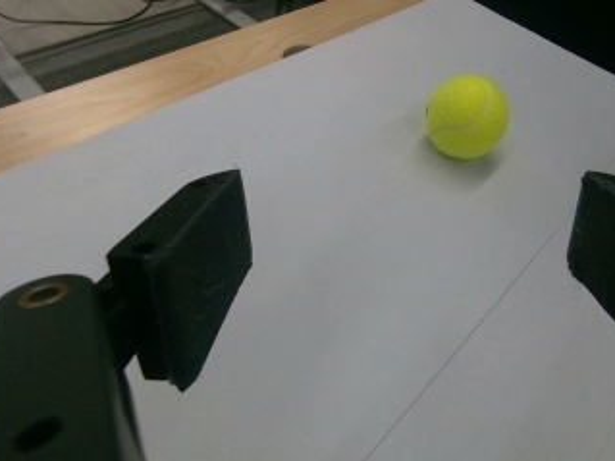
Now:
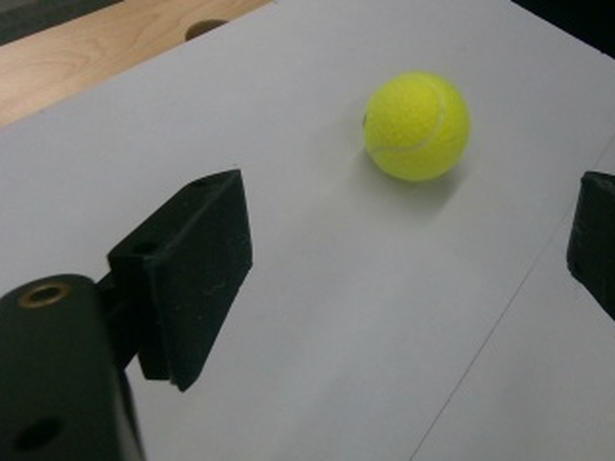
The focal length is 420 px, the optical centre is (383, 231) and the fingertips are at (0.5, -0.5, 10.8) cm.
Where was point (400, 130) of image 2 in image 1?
[455, 113]
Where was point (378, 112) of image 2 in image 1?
[439, 101]
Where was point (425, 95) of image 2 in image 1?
[475, 88]
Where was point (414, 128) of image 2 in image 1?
[466, 111]
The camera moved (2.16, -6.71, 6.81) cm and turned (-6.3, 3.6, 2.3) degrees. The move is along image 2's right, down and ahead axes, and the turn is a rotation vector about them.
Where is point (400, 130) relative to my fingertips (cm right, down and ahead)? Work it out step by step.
Same point in image 1: (455, 113)
Lens distortion: small
Corrected for the turn = (455, 113) rotated by (6.3, -3.6, -2.3) degrees = (424, 60)
Shift in y = 60 - 130 = -70 px
Pixels from centre = 60 - 231 = -171 px
Depth = (focal length · move down - pixels from centre · move ahead) / shift = (420 · (-6.71) - (-171) · 6.81) / (-70) = (-2818.2 - (-1164.51)) / (-70) = -1653.69 / (-70) = 23.6 cm
Right of the camera = (x - centre x) · depth / focal length = (400 - 383) · 23.6 / 420 = 1.0 cm
Down from the camera = (y - centre y) · depth / focal length = (130 - 231) · 23.6 / 420 = -5.7 cm
From the fingertips = (right, down, depth) - fingertips = (1.0, -5.7, 23.6) - (0.5, -0.5, 10.8) = (0.5, -5.2, 12.8) cm
Is that point where the fingertips would close? no
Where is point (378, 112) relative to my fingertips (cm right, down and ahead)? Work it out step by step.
Same point in image 1: (439, 101)
Lens distortion: small
Corrected for the turn = (439, 101) rotated by (6.3, -3.6, -2.3) degrees = (408, 48)
Shift in y = 48 - 112 = -64 px
Pixels from centre = 48 - 231 = -183 px
Depth = (focal length · move down - pixels from centre · move ahead) / shift = (420 · (-6.71) - (-183) · 6.81) / (-64) = (-2818.2 - (-1246.23)) / (-64) = -1571.97 / (-64) = 24.6 cm
Right of the camera = (x - centre x) · depth / focal length = (378 - 383) · 24.6 / 420 = -0.3 cm
Down from the camera = (y - centre y) · depth / focal length = (112 - 231) · 24.6 / 420 = -7.0 cm
From the fingertips = (right, down, depth) - fingertips = (-0.3, -7.0, 24.6) - (0.5, -0.5, 10.8) = (-0.8, -6.5, 13.8) cm
Is that point where the fingertips would close? no
